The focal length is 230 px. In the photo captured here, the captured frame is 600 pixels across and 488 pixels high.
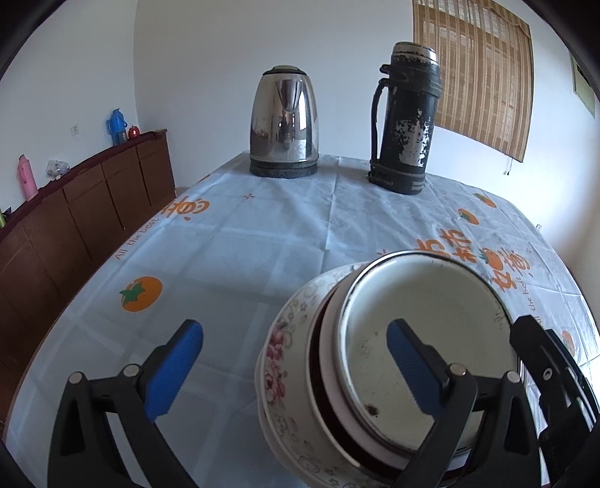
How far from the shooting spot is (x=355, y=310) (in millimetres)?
105

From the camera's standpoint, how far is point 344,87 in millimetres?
1281

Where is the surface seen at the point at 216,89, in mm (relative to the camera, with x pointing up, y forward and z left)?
(1398, 1463, 637)

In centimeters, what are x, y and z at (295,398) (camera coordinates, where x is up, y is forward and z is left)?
(-7.9, 11.2, -0.1)

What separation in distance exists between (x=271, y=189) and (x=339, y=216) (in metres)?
0.14

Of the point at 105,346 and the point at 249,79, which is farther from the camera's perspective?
the point at 249,79

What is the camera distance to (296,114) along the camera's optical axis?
40.3 cm

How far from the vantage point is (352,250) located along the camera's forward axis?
28.0 centimetres

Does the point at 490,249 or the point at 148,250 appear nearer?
the point at 148,250

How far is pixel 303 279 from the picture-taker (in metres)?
0.24

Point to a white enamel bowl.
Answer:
[423, 331]

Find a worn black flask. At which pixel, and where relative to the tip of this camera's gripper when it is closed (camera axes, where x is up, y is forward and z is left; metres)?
[407, 120], offset (0.297, 0.214, -0.220)

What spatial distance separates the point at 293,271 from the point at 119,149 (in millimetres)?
2058

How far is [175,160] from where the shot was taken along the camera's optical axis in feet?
6.55

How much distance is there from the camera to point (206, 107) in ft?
5.19

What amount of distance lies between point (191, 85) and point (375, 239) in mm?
2139

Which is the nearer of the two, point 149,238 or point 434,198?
point 149,238

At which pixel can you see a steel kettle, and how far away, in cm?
(284,120), 40.7 cm

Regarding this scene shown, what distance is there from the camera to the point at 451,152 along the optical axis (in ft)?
4.41

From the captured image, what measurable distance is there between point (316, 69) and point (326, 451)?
1850 millimetres
